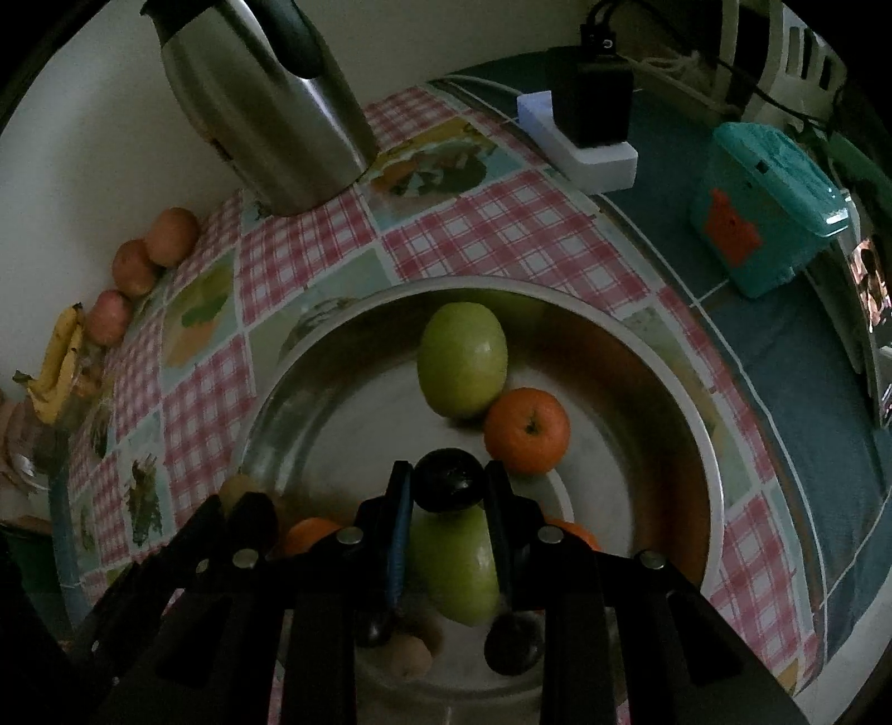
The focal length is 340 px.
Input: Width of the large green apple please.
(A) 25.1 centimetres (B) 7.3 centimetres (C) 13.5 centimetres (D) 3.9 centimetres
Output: D
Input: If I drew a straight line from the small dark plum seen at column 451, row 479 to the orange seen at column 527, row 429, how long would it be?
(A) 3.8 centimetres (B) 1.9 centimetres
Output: A
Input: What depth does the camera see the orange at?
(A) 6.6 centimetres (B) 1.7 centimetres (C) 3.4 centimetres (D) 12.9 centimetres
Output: D
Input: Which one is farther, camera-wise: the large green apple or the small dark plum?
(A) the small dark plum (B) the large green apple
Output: B
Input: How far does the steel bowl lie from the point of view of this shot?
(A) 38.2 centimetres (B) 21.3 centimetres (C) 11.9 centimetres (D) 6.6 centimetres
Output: C
